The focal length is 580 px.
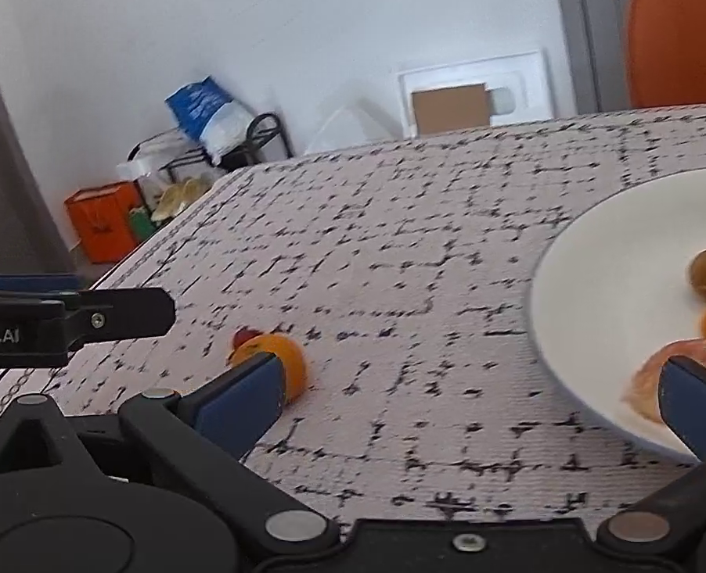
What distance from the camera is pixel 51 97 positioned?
7.766ft

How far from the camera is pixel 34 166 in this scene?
249.6 cm

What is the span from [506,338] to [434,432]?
0.215 ft

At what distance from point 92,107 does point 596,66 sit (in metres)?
2.032

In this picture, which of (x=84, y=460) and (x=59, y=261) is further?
(x=59, y=261)

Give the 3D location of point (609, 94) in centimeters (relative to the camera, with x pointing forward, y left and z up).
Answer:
(152.7, -74.2, 56.2)

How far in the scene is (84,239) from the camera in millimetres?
2603

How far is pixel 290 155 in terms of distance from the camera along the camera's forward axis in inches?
81.34

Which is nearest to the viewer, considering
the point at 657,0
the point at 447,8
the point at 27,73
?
the point at 657,0

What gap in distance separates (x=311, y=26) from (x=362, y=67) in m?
0.220

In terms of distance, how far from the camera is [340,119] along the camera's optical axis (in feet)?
5.748

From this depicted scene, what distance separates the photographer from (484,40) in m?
1.595

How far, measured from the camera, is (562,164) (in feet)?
1.336

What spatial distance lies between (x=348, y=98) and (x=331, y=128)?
0.181 m

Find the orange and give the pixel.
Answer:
(285, 361)

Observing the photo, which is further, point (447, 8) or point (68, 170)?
point (68, 170)

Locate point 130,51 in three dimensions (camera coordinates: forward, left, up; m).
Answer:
(2.077, 0.924, 0.886)

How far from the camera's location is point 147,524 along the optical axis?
0.060 m
